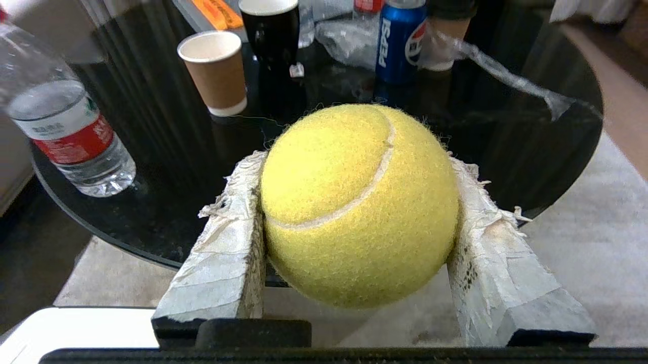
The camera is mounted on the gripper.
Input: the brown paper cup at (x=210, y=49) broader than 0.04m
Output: yes
